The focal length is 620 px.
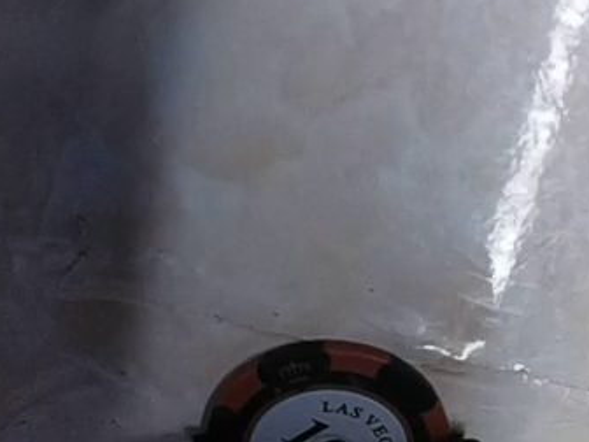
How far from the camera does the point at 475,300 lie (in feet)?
0.299

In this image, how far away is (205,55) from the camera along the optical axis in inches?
3.30

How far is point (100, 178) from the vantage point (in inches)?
3.51

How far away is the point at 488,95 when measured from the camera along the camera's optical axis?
0.083 m

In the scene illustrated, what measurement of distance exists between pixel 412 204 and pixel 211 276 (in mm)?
32

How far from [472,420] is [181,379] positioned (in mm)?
48

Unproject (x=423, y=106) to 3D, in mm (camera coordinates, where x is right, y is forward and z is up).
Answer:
(18, 84, 16)

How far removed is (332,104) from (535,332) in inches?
1.88

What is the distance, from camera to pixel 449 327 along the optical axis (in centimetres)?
9.2

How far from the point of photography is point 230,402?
9.5 centimetres

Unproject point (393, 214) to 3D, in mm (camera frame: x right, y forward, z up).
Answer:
(14, 88, 1)

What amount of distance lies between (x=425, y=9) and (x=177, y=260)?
5.1 centimetres

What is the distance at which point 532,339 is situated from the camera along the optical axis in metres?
0.092

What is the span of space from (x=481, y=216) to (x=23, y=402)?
83 millimetres

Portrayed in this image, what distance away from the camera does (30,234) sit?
92 mm

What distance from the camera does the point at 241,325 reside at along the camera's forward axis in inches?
3.70

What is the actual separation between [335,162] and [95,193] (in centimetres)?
3.6

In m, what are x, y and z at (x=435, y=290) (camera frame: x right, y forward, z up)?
(0.021, 0.091, -0.011)
